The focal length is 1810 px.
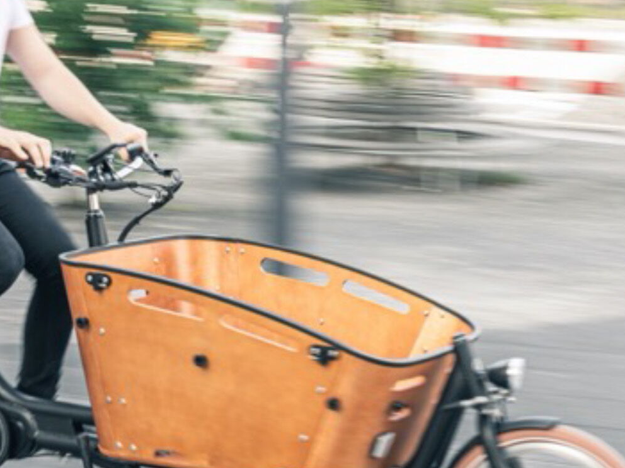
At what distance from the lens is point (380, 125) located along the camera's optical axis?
1264 cm

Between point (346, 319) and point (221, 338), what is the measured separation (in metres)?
0.49

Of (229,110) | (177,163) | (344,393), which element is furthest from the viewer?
(177,163)

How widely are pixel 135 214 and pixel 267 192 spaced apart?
15.6 feet

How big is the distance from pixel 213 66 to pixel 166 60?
280mm

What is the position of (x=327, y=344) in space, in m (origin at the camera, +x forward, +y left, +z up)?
(4.06, -0.03, -0.25)

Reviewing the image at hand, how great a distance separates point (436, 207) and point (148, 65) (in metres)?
2.54

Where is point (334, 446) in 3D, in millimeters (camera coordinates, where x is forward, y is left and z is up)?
(4146, -49, -485)

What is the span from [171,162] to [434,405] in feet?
22.8

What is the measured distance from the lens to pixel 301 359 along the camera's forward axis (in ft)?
13.5

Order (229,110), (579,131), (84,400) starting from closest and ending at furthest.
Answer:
(84,400) < (229,110) < (579,131)

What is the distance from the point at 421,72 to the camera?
12.9 m

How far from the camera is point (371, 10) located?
12.7 m

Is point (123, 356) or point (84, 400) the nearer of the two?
point (123, 356)

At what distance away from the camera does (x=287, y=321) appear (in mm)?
4095

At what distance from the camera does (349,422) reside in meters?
4.12

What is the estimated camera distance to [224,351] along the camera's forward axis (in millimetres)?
4193

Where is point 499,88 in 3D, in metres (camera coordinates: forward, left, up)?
(17.84, -1.83, 1.42)

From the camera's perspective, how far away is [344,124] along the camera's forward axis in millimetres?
12745

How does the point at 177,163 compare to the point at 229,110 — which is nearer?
the point at 229,110

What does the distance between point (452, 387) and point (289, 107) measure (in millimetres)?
1631

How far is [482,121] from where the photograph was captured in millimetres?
13292

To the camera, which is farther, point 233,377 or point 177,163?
point 177,163
